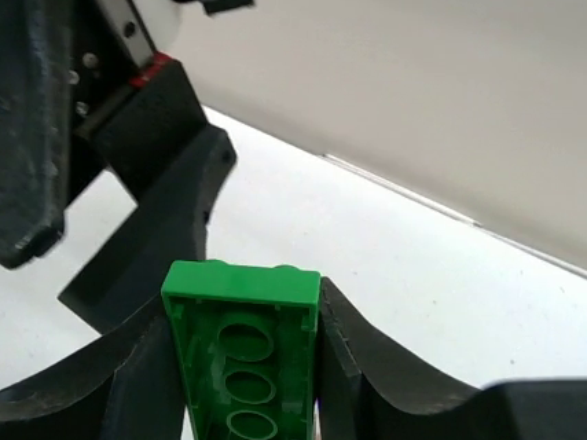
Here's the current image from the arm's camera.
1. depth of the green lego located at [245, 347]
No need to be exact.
12 cm
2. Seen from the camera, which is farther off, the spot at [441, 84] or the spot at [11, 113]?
The spot at [441, 84]
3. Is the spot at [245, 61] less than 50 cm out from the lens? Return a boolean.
False
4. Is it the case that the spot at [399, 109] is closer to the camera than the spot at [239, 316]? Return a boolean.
False
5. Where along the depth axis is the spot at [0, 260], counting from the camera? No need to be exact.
10 cm
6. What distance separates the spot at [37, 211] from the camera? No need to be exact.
10 cm
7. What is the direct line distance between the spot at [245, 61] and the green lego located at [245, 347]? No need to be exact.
71 cm
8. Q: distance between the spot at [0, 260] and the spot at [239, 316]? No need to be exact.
5 cm
